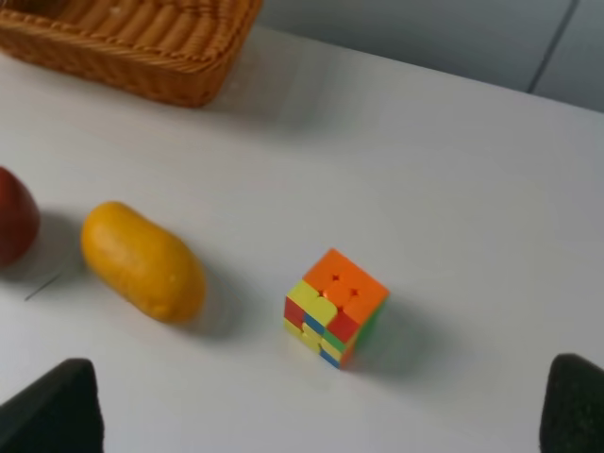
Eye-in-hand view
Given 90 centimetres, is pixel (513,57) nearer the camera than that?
Yes.
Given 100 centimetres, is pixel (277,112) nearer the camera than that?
Yes.
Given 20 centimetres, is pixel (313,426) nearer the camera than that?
No.
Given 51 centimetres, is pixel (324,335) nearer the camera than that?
Yes.
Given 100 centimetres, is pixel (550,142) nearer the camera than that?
Yes.
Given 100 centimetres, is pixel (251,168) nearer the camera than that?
Yes.
